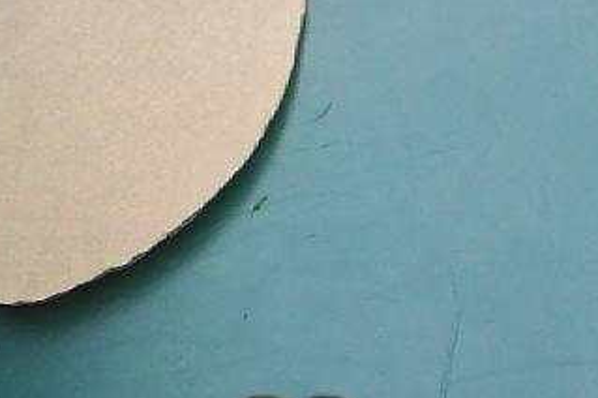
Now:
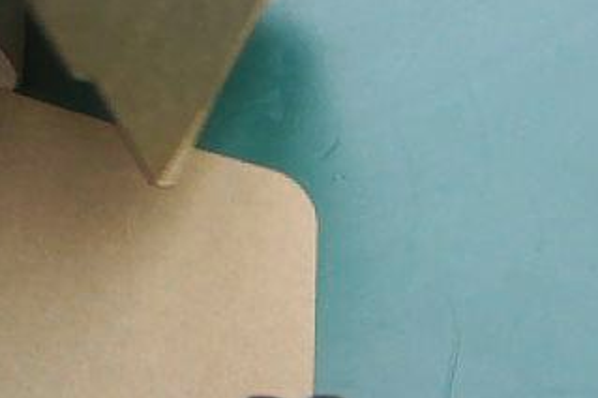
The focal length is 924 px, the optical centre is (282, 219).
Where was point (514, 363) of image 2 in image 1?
[519, 333]
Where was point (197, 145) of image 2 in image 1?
hidden
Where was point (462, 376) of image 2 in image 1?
[464, 347]
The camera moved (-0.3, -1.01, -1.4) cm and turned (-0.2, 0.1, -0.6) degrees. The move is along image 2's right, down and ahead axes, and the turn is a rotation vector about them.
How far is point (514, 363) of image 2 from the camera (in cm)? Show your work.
Match in image 1: (519, 333)
Lens distortion: small
Without the rotation = (519, 333) rotated by (0.2, -0.1, 0.6) degrees = (516, 332)
Shift in y = 332 - 363 = -31 px
Pixels from centre = 332 - 219 = 113 px
Depth = (focal length * move down - pixels from centre * move ahead) / shift = (924 * (-1.01) - 113 * (-1.4)) / (-31) = (-933.24 - (-158.2)) / (-31) = -775.04 / (-31) = 25.0 cm
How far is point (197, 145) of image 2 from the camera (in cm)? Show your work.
Match in image 1: hidden, so can't triangulate
Depth by eye: about 28.2 cm
